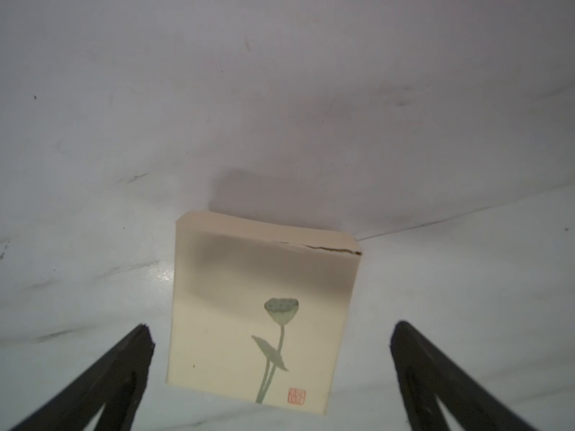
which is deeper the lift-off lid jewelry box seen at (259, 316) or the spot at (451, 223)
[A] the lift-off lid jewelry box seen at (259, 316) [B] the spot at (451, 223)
B
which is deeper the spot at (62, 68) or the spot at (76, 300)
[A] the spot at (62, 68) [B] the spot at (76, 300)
B
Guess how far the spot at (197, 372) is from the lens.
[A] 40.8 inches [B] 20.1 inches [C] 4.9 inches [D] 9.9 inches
C
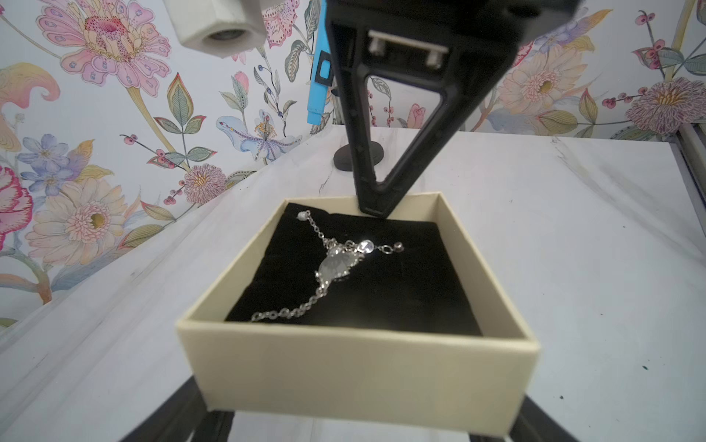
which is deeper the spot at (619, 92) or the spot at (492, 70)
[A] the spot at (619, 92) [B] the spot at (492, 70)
A
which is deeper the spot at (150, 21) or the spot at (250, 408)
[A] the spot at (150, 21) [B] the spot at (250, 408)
A
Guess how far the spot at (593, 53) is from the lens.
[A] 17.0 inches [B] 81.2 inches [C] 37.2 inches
A
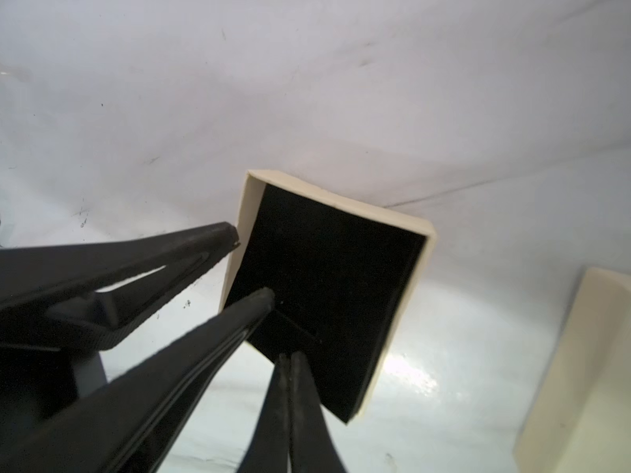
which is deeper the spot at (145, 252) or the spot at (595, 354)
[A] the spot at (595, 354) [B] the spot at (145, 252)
A
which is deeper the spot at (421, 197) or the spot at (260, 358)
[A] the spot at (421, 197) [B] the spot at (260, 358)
B
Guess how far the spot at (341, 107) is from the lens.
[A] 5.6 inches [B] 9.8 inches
A
